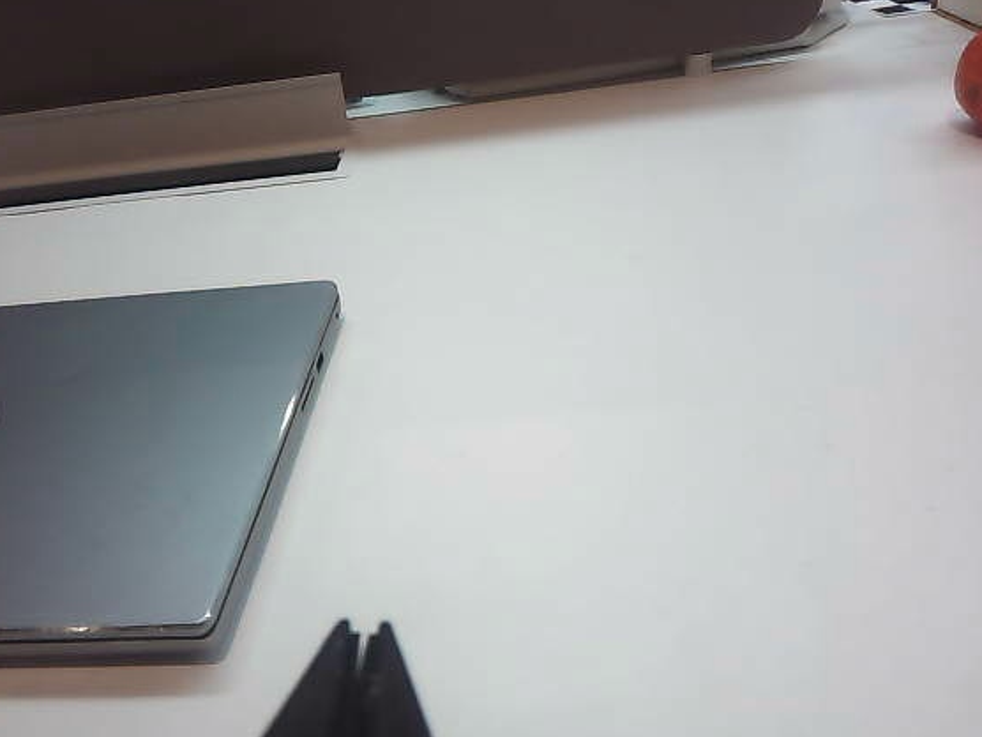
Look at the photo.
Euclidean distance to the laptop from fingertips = 28.6 centimetres
